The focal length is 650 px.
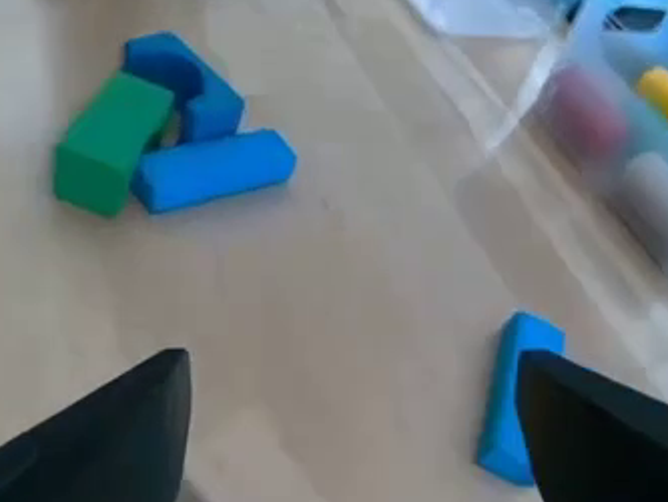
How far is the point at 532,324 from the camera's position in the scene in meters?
0.29

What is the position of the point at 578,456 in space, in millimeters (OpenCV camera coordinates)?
(33, 28, 89)

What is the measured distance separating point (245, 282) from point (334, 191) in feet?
0.27

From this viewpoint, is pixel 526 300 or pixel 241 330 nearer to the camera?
pixel 241 330

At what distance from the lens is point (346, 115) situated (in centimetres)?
38.2

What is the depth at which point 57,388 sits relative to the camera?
0.715 ft

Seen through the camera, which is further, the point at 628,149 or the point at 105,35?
the point at 628,149

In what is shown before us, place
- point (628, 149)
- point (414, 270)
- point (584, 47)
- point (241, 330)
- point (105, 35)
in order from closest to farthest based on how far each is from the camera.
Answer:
point (241, 330), point (414, 270), point (105, 35), point (628, 149), point (584, 47)

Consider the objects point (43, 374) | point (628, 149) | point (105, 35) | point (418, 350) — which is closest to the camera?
point (43, 374)

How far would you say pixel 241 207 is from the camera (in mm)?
305

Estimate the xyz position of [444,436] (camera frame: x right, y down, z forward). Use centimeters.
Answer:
(4.3, 7.4, 25.8)

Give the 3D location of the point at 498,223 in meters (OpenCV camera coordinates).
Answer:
(0.088, -0.014, 0.360)

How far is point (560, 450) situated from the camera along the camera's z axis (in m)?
0.09

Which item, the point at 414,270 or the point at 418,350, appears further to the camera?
the point at 414,270

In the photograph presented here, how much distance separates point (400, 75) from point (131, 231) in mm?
228

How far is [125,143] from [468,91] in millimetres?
257

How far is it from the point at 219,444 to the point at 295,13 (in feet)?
1.03

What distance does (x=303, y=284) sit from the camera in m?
0.29

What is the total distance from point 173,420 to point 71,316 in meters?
0.17

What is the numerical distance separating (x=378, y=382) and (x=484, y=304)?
0.259ft

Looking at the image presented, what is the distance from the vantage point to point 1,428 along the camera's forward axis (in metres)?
0.20

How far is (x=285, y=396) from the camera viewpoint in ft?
0.81

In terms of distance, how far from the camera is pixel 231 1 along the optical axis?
425 millimetres
